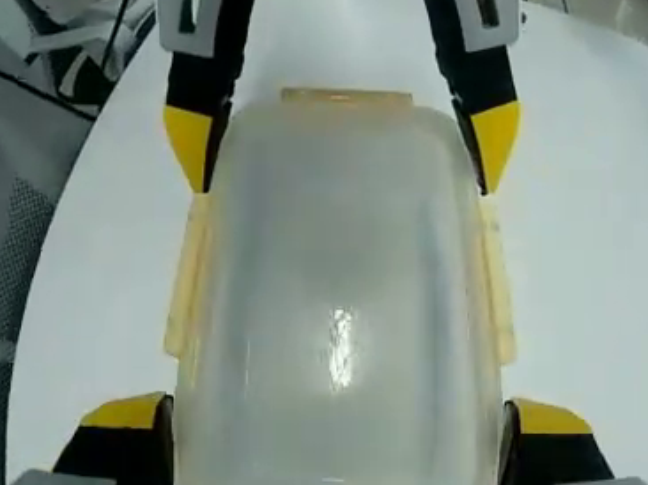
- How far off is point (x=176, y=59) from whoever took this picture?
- Approximately 12.0 cm.
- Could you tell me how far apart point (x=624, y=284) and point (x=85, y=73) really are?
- I'd say 92.4 cm.
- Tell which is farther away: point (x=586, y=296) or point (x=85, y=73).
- Point (x=85, y=73) is deeper.
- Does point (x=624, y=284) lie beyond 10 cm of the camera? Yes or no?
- Yes.
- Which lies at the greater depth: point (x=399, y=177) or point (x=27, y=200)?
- Probably point (x=27, y=200).
